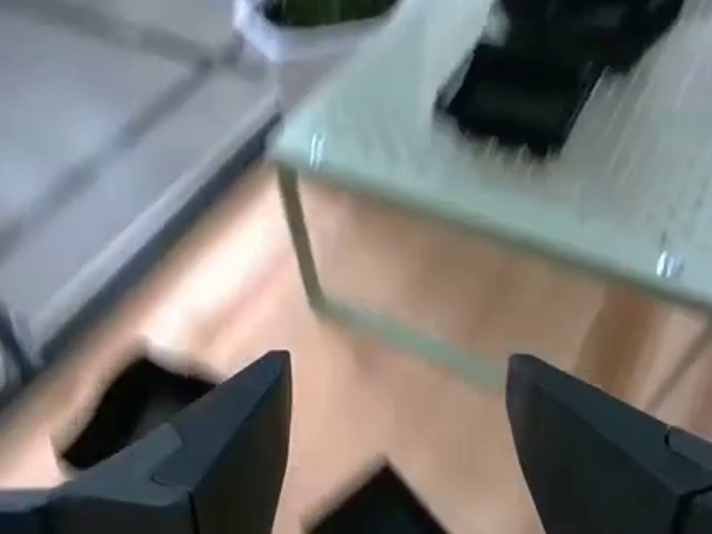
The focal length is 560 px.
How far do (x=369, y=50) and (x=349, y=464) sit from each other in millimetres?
252

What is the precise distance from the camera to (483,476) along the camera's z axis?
32.4 centimetres

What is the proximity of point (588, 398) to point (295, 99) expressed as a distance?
36.5cm

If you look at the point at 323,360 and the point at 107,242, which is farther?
the point at 107,242

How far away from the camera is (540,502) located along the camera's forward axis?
90mm

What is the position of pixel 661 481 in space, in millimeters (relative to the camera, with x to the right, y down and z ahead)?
(34, 24, 62)

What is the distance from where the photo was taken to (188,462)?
0.062m

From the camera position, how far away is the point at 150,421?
0.359 metres

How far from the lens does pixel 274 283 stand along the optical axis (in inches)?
17.04

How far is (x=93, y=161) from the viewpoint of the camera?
195.3cm

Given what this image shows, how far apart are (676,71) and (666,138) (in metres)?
0.055

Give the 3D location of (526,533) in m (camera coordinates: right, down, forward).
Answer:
(0.094, 0.147, 0.302)

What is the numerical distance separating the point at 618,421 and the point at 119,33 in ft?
9.303

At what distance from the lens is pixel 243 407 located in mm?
78

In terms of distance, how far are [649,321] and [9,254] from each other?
185.5 centimetres

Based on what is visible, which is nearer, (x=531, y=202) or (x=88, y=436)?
(x=531, y=202)

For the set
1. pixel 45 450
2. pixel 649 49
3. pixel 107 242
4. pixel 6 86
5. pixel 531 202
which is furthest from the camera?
pixel 6 86

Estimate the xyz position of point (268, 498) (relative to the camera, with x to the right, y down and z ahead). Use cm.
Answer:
(-1.4, 3.7, 8.7)

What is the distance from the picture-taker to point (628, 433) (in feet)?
0.239

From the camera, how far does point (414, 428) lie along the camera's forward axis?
0.348m

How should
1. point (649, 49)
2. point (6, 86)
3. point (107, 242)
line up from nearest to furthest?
point (649, 49)
point (107, 242)
point (6, 86)

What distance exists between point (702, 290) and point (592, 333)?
0.548 ft
